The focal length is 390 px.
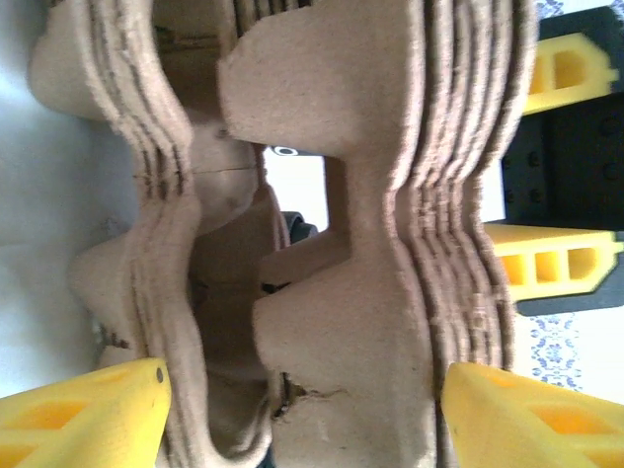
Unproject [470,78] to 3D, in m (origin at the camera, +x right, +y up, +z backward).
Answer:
(0.033, 0.033, -0.082)

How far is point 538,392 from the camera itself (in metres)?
0.07

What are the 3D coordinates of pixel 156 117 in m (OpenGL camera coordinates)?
(-0.040, 0.030, -0.099)

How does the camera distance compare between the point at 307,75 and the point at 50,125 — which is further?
the point at 50,125

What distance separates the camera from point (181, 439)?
0.11 meters

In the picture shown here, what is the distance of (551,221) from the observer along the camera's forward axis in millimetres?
160

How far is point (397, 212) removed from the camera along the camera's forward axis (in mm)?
99

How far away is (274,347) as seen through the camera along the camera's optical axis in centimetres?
10.5

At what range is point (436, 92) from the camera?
0.08 meters

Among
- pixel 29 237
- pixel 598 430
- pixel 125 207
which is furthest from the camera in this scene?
pixel 125 207

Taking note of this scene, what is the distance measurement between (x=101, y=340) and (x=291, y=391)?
0.08m

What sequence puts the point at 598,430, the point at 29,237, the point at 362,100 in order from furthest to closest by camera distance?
the point at 29,237 → the point at 362,100 → the point at 598,430

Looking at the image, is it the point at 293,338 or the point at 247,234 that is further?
the point at 247,234

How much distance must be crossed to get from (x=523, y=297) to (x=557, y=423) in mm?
62

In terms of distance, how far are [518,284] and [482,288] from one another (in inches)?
1.67

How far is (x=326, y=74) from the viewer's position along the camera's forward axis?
0.288 ft

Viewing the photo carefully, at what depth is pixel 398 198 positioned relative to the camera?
0.10 meters

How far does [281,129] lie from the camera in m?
0.10

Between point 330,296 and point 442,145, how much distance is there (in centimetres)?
4.6

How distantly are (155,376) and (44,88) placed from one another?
0.315ft

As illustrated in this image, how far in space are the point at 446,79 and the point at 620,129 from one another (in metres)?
0.09

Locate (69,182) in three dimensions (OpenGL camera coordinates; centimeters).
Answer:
(-8.6, 1.8, -13.5)

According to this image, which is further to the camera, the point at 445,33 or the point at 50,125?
the point at 50,125
